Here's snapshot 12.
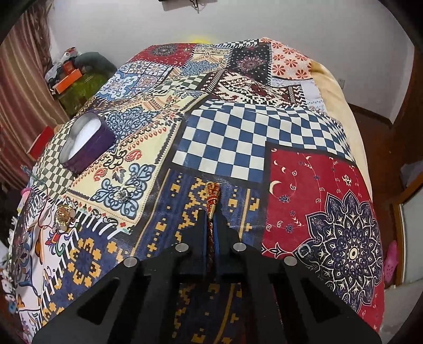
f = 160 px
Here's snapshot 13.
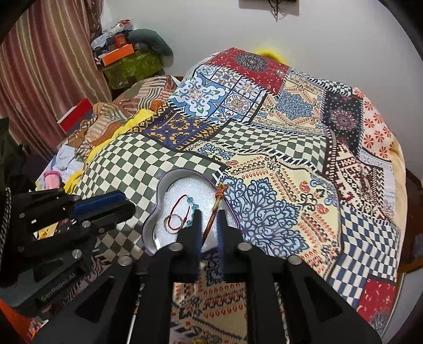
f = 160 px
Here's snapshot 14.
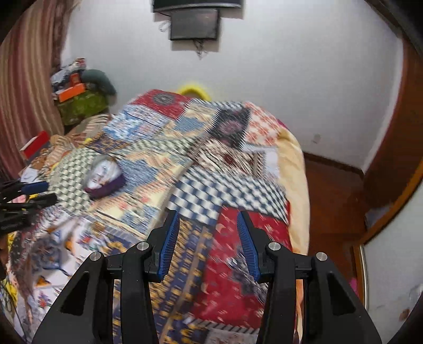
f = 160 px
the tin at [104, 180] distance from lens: 30 cm
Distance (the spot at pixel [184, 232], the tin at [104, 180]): 20 cm
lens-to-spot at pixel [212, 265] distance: 21 cm
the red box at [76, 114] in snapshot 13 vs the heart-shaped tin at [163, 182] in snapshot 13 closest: the heart-shaped tin
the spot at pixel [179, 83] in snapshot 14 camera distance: 129 cm
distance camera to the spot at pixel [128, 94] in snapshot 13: 86 cm
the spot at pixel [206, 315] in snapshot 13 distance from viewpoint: 10 cm
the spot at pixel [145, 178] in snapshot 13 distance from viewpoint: 22 cm
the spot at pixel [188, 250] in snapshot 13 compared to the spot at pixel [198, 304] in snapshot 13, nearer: the spot at pixel [188, 250] in snapshot 13
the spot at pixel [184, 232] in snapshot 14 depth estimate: 25 cm
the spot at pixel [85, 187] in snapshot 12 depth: 13 cm
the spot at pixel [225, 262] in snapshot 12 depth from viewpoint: 7 cm
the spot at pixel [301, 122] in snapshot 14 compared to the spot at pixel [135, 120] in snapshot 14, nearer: the spot at pixel [135, 120] in snapshot 14
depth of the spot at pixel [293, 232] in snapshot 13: 15 cm
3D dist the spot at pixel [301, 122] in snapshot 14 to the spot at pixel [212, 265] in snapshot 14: 150 cm
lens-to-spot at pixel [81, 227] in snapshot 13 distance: 9 cm
